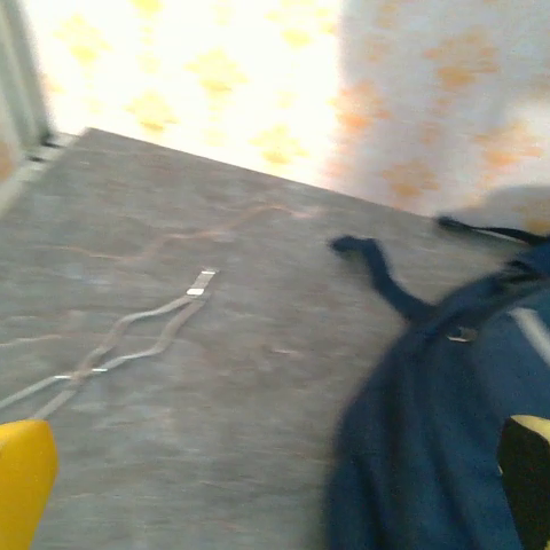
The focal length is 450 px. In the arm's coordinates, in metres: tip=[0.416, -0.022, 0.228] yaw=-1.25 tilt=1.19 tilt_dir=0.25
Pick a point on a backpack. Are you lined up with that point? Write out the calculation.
Backpack: at (536, 338)
Spot straight below the gripper: below the picture
Error right in the picture ≈ 0.186 m
Error up in the picture ≈ 0.121 m
Picture right, in the arm's axes = (cos(yaw), sin(yaw)) = (cos(-1.25), sin(-1.25)) = (0.315, -0.949)
Picture up, in the arm's axes = (-sin(yaw), cos(yaw)) = (0.949, 0.315)
Move = error right × picture right + error up × picture up = 0.186 × (0.315, -0.949) + 0.121 × (0.949, 0.315) = (0.173, -0.138) m
Target = tip + move = (0.416, -0.022) + (0.173, -0.138) = (0.589, -0.160) m
Length of the move = √(0.173² + (-0.138)²) = 0.221 m
Lined up (within 0.02 m)? 0.221 ≥ 0.02, so no
